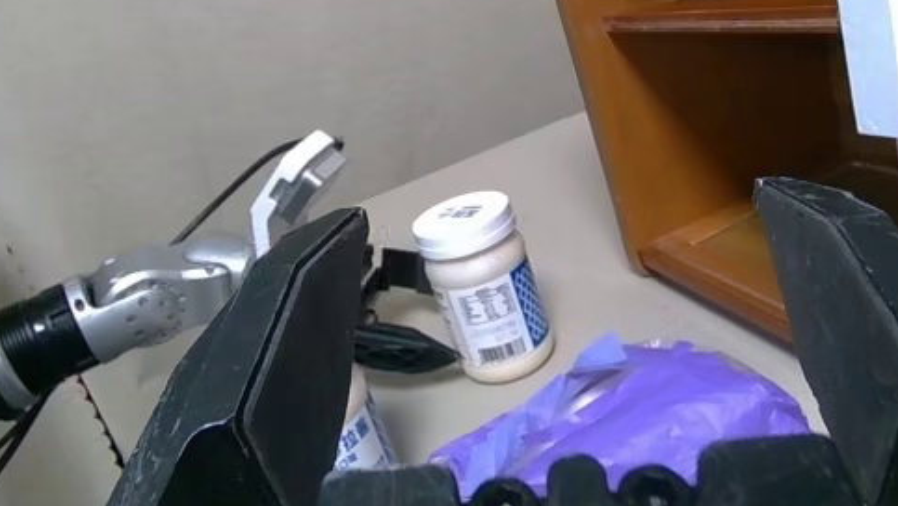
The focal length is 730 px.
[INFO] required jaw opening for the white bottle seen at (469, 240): 5.3 centimetres.
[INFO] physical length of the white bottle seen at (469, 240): 10.7 centimetres.
